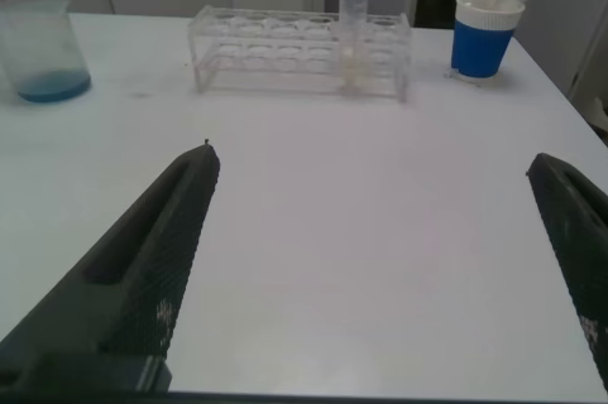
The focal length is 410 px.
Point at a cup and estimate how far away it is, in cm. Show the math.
Pixel: (487, 18)
Endpoints: (455, 34), (510, 39)
Size in pixels = √((510 - 455)² + (39 - 34)²) = 55 px
True size ≈ 6.4 cm
Depth = focal length · true size / size in pixels = 410 · 6.4 / 55 = 47.7 cm
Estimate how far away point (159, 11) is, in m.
1.354
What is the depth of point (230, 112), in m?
0.433
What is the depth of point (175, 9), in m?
1.351
